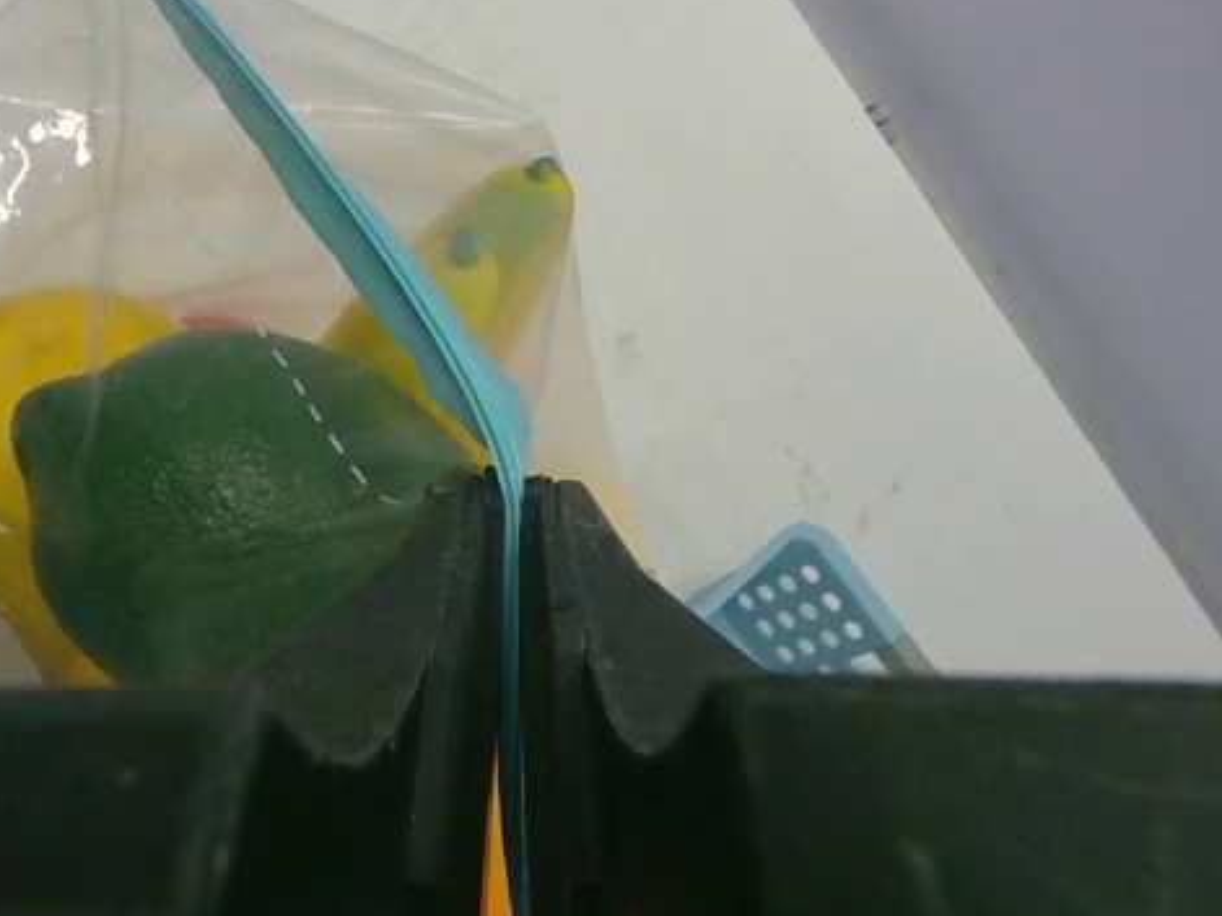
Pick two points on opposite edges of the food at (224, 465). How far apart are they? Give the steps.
Real span: about 6.4 cm
Opposite edges: (45, 597), (361, 365)
Apparent span = sqrt((361 - 45)^2 + (597 - 365)^2) = 392 px
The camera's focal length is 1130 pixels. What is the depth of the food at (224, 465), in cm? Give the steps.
Depth = focal length * real span / apparent span = 1130 * 6.4 / 392 = 18.4 cm
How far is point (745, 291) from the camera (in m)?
0.621
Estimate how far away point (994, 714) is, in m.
0.033
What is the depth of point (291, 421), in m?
0.169
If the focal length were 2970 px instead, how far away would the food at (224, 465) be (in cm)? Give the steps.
Depth = focal length * real span / apparent span = 2970 * 6.4 / 392 = 48.5 cm
